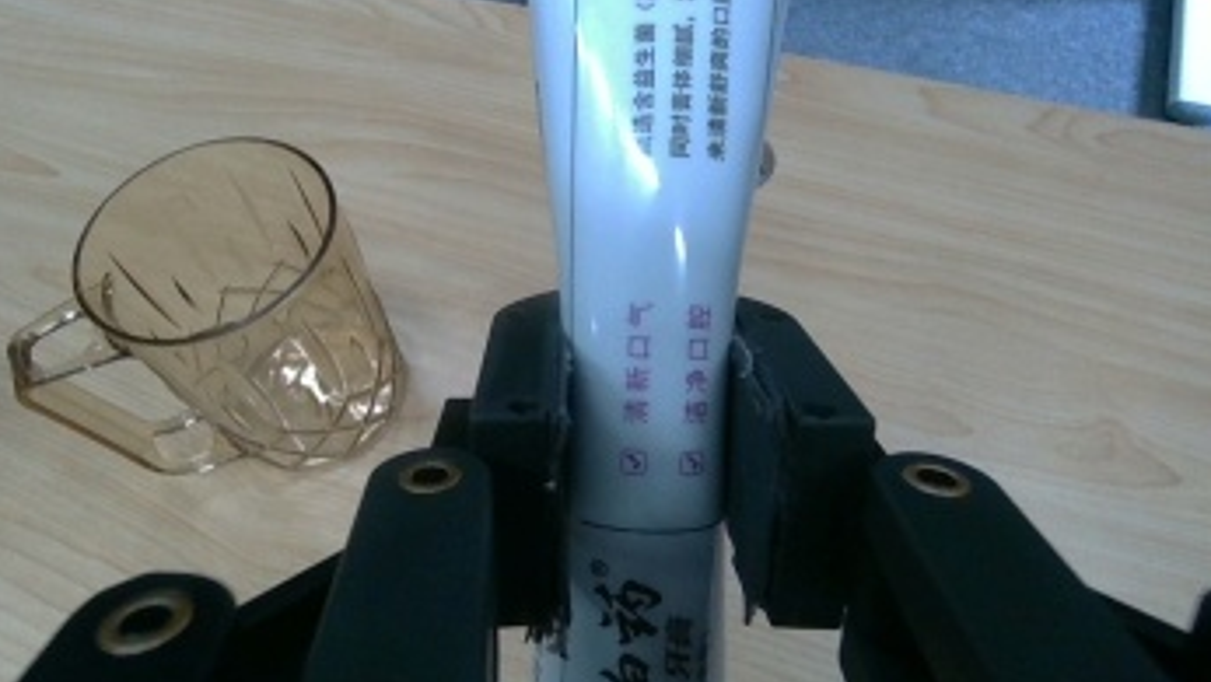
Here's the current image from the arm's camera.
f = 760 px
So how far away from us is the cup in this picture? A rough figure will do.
about 11in

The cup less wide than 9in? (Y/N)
Y

